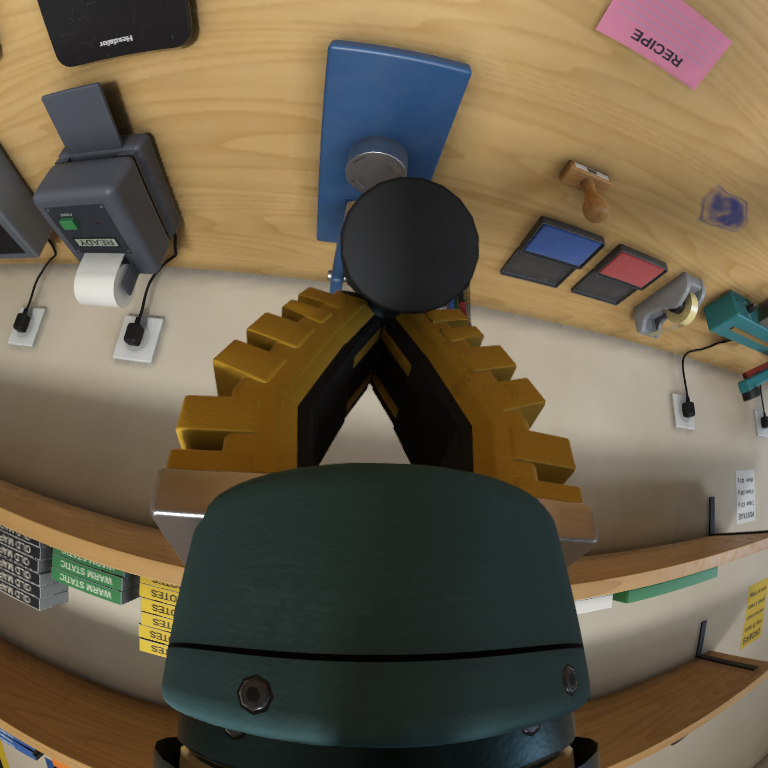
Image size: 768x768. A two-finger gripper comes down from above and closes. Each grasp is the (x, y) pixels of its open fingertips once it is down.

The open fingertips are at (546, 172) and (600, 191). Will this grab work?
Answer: No

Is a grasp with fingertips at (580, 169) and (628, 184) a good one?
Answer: No

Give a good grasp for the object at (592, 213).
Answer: [[565, 209], [619, 188]]

